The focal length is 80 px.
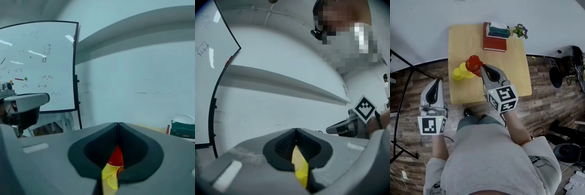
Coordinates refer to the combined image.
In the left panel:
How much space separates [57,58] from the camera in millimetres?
658

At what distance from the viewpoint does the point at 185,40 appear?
19.5 centimetres

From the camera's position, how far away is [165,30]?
0.27 meters

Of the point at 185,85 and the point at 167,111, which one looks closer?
the point at 185,85

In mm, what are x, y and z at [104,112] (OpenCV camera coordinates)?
(65, 151, 776)

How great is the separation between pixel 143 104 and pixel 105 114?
38.5 centimetres

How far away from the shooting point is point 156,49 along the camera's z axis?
351mm

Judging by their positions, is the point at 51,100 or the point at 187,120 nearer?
the point at 187,120

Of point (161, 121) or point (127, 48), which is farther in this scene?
point (127, 48)

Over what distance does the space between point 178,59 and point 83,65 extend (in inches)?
36.97

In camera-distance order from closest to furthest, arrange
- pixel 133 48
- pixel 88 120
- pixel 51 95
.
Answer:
pixel 133 48
pixel 51 95
pixel 88 120

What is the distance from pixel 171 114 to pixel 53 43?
44.25 inches

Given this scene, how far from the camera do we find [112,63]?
61.9cm

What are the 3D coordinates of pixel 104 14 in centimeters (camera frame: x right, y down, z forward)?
(1.2, -62.9, 41.1)

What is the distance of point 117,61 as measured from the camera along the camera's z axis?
0.59 meters

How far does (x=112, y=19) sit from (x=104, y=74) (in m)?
0.46

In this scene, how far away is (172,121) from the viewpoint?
0.28 m

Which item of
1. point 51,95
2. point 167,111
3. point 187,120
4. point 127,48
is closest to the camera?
point 187,120

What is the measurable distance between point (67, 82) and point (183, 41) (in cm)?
95.6

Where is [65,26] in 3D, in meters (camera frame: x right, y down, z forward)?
(-0.379, -0.681, 0.610)

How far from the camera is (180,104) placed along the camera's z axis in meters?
0.31

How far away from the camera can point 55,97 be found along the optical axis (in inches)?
27.81

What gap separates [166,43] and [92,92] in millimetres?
785
